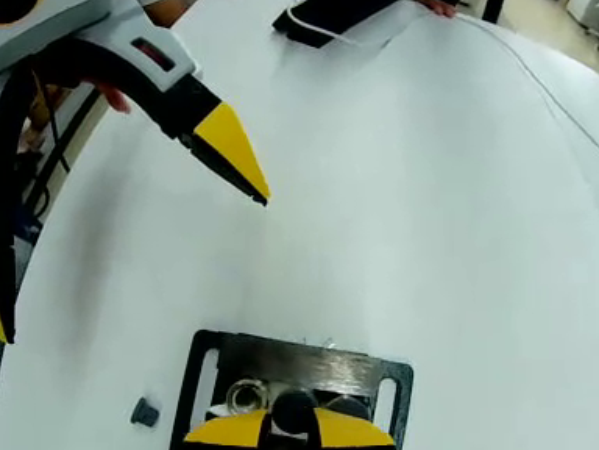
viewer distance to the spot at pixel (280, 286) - 20.7 cm
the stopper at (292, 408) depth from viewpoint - 11.6 cm
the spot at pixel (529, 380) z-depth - 16.8 cm
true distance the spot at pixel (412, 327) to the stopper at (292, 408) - 10.6 cm
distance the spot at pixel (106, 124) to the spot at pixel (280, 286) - 25.3 cm
